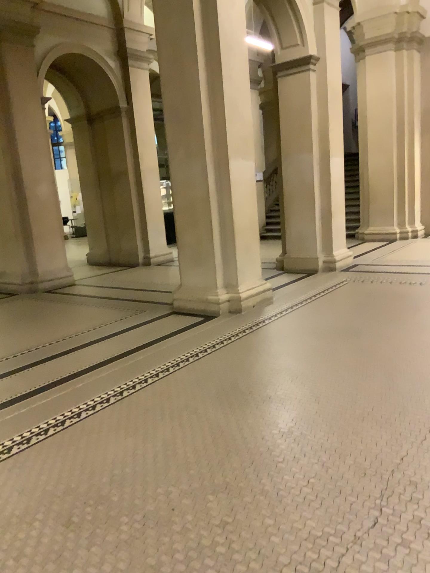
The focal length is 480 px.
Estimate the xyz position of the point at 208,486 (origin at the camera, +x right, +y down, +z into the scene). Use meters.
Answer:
(-0.03, 0.99, 2.29)

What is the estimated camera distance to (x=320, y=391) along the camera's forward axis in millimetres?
3217

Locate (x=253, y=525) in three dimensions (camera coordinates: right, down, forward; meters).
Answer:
(0.16, 1.03, 1.99)

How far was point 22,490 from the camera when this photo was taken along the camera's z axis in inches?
93.7

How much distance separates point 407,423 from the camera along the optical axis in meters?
2.71

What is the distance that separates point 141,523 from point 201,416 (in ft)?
3.28

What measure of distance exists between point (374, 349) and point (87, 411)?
2314 millimetres

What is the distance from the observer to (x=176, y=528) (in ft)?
6.63

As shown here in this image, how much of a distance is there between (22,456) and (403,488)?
2022 millimetres

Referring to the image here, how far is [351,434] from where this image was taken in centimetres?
264

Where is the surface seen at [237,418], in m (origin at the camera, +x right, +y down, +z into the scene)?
(0.14, 0.85, 2.94)

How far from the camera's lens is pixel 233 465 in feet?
8.02

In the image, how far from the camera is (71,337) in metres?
4.98

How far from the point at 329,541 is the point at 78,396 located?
2191 millimetres

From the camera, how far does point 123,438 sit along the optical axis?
282 cm

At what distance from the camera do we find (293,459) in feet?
8.04
